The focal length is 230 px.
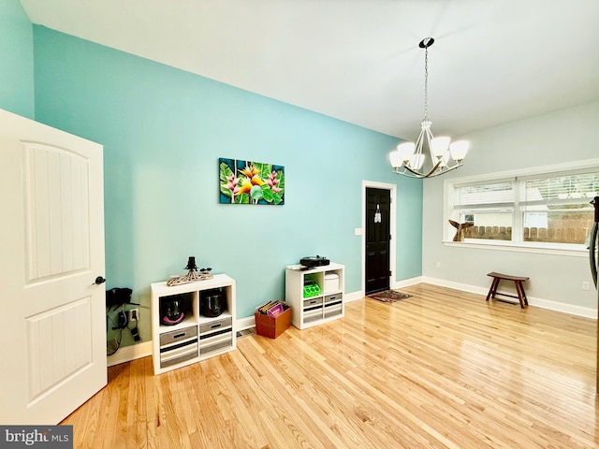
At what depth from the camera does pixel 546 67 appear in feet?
7.70

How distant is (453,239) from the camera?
4.43 metres

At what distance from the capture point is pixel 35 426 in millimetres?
1322

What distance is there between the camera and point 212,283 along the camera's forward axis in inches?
87.9

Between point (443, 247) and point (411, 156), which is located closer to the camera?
point (411, 156)

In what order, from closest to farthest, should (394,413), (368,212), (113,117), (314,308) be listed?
(394,413) < (113,117) < (314,308) < (368,212)

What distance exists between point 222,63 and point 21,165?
5.97ft

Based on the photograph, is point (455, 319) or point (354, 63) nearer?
point (354, 63)

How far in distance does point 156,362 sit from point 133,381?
20 centimetres

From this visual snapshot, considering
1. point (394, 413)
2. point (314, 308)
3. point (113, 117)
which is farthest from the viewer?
point (314, 308)

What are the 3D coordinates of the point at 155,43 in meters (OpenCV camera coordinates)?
(-1.29, -1.63, 2.06)

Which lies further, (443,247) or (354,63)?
(443,247)

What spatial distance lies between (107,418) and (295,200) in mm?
2606

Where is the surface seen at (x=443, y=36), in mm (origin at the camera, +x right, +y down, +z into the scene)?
(1229, -1613, 1958)

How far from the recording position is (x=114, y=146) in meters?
2.11

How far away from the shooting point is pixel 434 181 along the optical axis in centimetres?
465

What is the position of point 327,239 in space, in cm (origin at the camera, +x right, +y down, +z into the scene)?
(42, 24, 349)

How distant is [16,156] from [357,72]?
2793 millimetres

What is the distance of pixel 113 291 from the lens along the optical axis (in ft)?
6.75

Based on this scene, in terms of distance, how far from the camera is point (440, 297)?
12.8 ft

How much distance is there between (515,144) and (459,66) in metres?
2.27

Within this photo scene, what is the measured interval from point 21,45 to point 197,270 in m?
2.21

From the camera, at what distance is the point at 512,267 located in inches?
147
